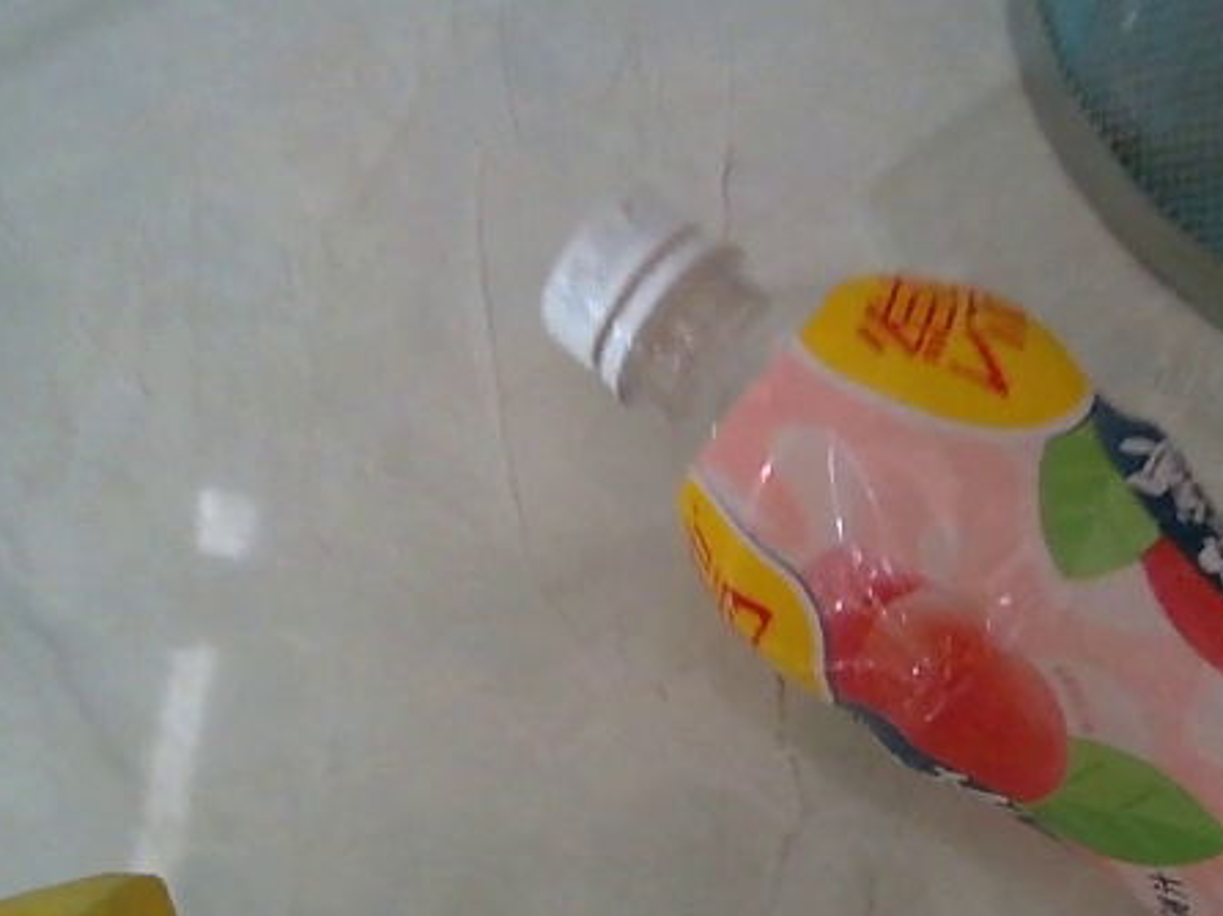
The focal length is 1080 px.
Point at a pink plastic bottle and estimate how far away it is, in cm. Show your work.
Location: (955, 547)
Edge pixels: (932, 773), (1184, 458)
Apparent span = √((1184 − 932)² + (773 − 458)²) = 403 px
Real span ≈ 5.9 cm
Depth = focal length × real span ÷ apparent span = 1080 × 5.9 ÷ 403 = 15.8 cm
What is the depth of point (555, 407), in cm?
21.6
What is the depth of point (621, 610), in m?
0.20
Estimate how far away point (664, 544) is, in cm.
20.9
